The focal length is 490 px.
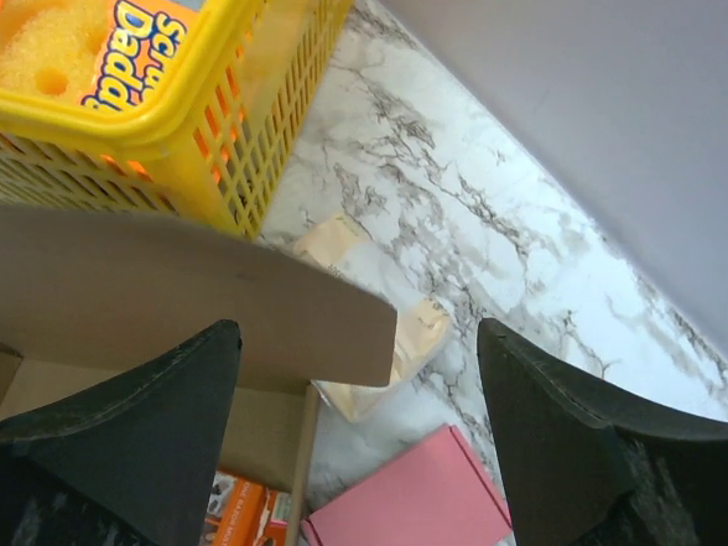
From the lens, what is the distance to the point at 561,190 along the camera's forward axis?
46.9cm

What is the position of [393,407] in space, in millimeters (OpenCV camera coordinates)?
(23, 108, 389)

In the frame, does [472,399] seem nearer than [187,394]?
No

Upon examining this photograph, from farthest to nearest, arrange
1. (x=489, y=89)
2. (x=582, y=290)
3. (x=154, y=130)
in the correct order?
(x=489, y=89), (x=582, y=290), (x=154, y=130)

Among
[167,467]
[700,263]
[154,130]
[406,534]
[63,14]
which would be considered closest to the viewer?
[167,467]

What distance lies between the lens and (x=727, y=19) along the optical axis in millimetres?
266

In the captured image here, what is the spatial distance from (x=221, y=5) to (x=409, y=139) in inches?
11.31

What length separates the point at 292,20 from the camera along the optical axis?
349 millimetres

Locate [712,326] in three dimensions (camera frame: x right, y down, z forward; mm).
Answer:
(296, 45, 401)

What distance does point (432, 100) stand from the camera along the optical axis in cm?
51.0

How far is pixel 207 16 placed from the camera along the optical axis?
0.739ft

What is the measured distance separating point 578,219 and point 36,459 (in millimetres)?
468

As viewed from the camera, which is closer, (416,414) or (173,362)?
(173,362)

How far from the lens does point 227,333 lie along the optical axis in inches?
5.41

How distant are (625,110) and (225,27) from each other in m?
0.294

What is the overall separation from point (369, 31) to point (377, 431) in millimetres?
435

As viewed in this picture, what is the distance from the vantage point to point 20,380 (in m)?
0.400

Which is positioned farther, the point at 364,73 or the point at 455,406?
the point at 364,73

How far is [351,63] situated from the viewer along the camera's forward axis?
20.91 inches

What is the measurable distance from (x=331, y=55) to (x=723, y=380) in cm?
48.4

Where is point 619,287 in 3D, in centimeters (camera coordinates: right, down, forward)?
(22.8, 1.3, 42.6)

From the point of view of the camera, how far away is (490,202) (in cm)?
46.2

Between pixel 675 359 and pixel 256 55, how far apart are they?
40.2 cm
